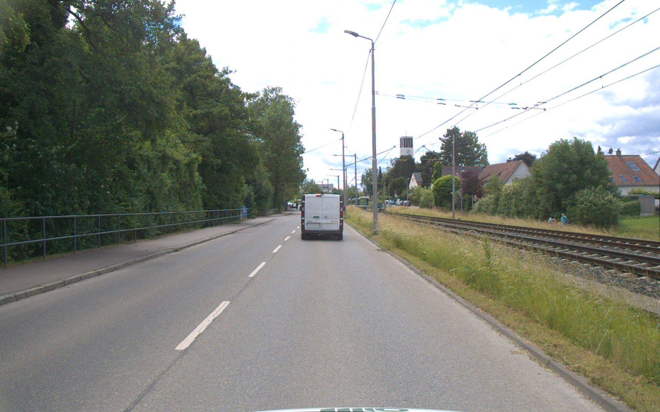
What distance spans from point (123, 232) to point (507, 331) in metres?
18.6

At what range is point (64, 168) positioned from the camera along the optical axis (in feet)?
55.8

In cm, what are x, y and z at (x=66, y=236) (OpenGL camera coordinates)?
(-835, -101, -1720)

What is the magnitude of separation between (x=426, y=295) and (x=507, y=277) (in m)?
1.37

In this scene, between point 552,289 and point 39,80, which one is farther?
point 39,80

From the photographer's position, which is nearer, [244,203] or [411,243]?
[411,243]

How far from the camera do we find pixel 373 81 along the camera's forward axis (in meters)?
25.9

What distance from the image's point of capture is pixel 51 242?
16.9 metres

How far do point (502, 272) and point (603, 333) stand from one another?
3.30 m

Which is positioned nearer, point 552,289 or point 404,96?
point 552,289

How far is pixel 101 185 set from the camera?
2061 cm

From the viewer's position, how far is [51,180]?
1663cm

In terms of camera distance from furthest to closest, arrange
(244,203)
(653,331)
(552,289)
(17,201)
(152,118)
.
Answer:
1. (244,203)
2. (152,118)
3. (17,201)
4. (552,289)
5. (653,331)

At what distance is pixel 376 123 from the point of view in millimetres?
25999

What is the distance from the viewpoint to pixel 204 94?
48.1m

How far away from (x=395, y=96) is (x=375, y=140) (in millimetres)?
2127

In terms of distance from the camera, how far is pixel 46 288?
10.5 m

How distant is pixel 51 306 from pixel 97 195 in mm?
12019

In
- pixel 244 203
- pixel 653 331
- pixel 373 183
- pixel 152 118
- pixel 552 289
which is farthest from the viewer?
pixel 244 203

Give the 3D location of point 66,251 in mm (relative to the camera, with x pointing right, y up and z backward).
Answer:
(-8570, -1490, -17670)

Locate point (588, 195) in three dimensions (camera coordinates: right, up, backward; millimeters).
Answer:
(20084, 508, -44105)

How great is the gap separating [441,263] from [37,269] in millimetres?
9857

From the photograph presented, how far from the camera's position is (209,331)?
692 cm
